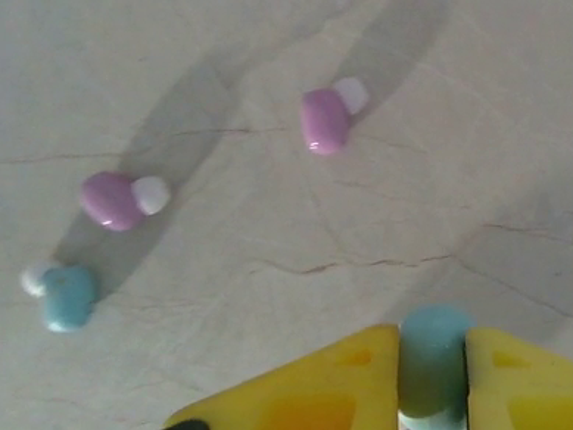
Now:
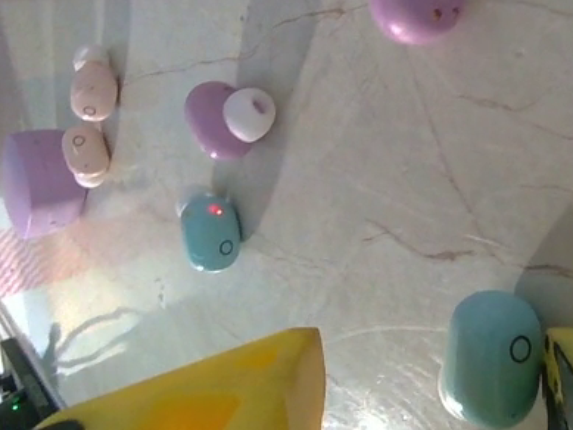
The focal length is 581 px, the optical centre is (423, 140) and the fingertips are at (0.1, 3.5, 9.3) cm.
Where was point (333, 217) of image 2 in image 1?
[219, 262]
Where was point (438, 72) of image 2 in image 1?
[321, 168]
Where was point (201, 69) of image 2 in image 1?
[60, 161]
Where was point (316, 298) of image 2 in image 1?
[189, 328]
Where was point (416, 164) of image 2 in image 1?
[300, 219]
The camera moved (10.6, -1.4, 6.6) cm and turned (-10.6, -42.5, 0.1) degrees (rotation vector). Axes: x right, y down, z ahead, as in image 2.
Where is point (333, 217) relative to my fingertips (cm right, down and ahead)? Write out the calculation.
In image 1: (219, 262)
Lens distortion: small
Corrected for the turn = (219, 262) rotated by (10.6, 42.5, -0.1) degrees = (673, 149)
Disparity in x = 673 − 333 = 340 px
Pixels from centre = 673 − 423 = 250 px
Depth = (focal length × move right − pixels from centre × move ahead) ÷ disparity = (581 × 10.6 − 250 × 6.6) ÷ 340 = (6158.6 − 1650) ÷ 340 = 4508.6 ÷ 340 = 13.3 cm
Right of the camera = (x − centre x) × depth ÷ focal length = (333 − 423) × 13.3 ÷ 581 = -2.1 cm
Down from the camera = (y − centre y) × depth ÷ focal length = (217 − 140) × 13.3 ÷ 581 = 1.8 cm
From the fingertips = (right, down, depth) − fingertips = (-2.1, 1.8, 13.3) − (0.1, 3.5, 9.3) = (-2.2, -1.7, 4.0) cm
Would closing now pinch that exact spot? no
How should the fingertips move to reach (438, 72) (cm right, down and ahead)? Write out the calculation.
In image 1: (321, 168)
Lens distortion: small
Corrected for the turn = (321, 168) rotated by (10.6, 42.5, -0.1) degrees = (797, 50)
Disparity in x = 797 − 438 = 359 px
Pixels from centre = 797 − 423 = 374 px
Depth = (focal length × move right − pixels from centre × move ahead) ÷ disparity = (581 × 10.6 − 374 × 6.6) ÷ 359 = (6158.6 − 2468.4) ÷ 359 = 3690.2 ÷ 359 = 10.3 cm
Right of the camera = (x − centre x) × depth ÷ focal length = (438 − 423) × 10.3 ÷ 581 = 0.3 cm
Down from the camera = (y − centre y) × depth ÷ focal length = (72 − 140) × 10.3 ÷ 581 = -1.2 cm
From the fingertips = (right, down, depth) − fingertips = (0.3, -1.2, 10.3) − (0.1, 3.5, 9.3) = (0.2, -4.7, 1.0) cm
Would closing now pinch that exact spot? no
